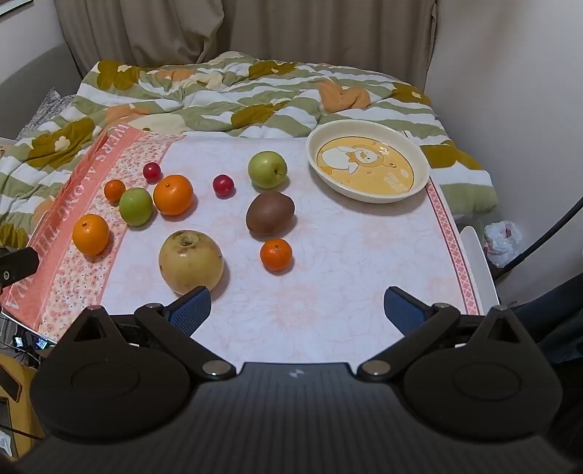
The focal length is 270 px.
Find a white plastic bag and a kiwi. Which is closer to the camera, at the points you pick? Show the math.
White plastic bag: at (503, 236), depth ≈ 68.0 cm
Kiwi: at (272, 209), depth ≈ 32.3 cm
Depths: 32.3 < 68.0
Closer to the camera: kiwi
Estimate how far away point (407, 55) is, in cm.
123.5
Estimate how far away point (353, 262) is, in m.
0.32
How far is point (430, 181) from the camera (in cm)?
41.1
